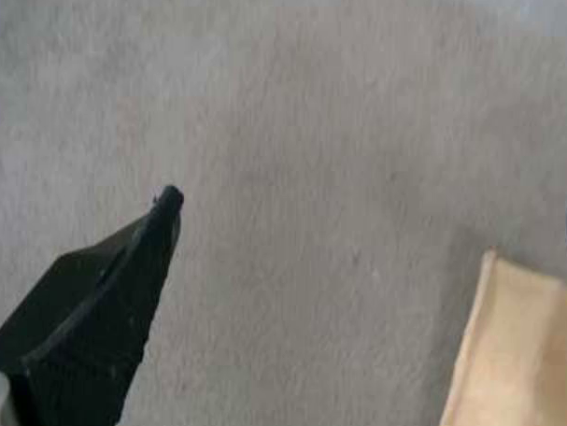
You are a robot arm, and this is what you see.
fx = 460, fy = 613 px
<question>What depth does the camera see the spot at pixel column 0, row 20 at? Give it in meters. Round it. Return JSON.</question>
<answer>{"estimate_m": 0.41}</answer>
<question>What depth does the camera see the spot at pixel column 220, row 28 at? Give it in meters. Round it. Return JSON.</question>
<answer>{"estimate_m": 0.36}</answer>
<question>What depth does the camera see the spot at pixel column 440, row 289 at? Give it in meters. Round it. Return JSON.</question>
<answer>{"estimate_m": 0.28}</answer>
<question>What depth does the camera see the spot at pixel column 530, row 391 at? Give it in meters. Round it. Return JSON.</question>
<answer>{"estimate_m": 0.23}</answer>
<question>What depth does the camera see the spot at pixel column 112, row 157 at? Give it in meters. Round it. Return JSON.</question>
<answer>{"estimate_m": 0.35}</answer>
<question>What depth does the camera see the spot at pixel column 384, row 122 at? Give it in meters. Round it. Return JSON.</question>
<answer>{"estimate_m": 0.32}</answer>
